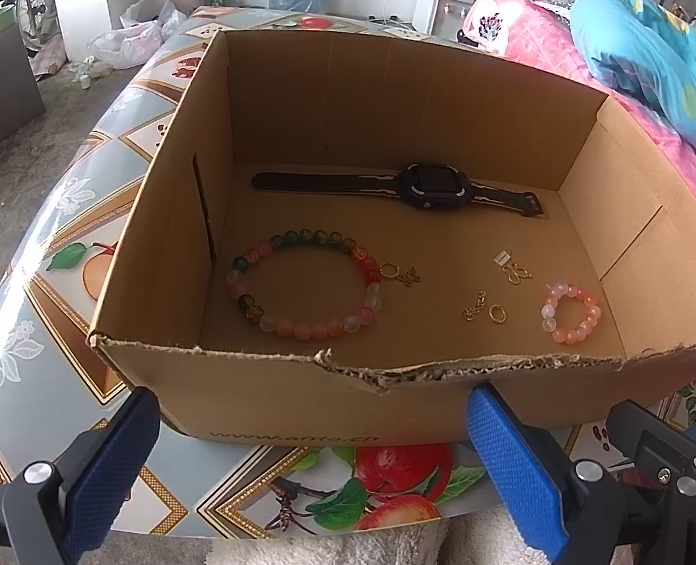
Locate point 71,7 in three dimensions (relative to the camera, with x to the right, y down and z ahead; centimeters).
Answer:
(-119.1, -123.5, 113.9)

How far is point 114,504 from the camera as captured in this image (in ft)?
0.222

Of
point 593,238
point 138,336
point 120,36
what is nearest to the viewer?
point 138,336

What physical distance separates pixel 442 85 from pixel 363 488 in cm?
25.9

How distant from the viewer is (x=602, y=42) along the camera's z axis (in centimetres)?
43.0

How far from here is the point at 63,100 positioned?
3.831ft

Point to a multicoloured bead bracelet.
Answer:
(306, 285)

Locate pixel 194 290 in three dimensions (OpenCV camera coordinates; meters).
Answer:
(-0.079, 0.004, 0.195)

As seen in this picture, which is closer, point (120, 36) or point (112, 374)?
point (112, 374)

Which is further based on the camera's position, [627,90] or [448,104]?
[627,90]

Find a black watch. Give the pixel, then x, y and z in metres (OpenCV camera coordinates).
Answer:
[433, 188], at (0.064, -0.069, 0.287)

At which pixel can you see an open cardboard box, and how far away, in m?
(286, 402), 0.122 m

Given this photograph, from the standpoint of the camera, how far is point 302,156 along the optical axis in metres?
0.298

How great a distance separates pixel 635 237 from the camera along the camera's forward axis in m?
0.239

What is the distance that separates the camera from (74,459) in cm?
6.3

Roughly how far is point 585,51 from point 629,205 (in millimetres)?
426

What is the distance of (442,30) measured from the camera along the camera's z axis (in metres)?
1.769

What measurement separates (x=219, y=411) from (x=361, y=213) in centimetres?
18.5

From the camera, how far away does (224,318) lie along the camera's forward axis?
8.71 inches

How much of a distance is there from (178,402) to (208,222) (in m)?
0.119

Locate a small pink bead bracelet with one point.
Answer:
[570,312]
